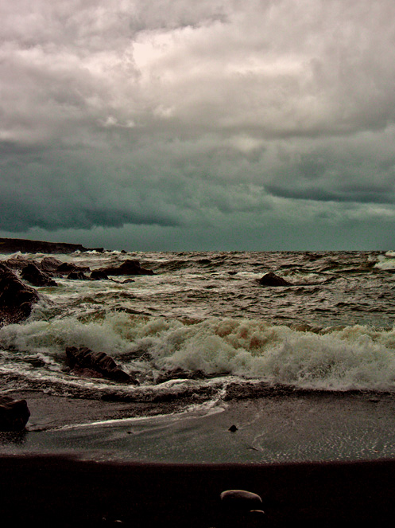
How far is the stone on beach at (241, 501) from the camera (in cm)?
327.9
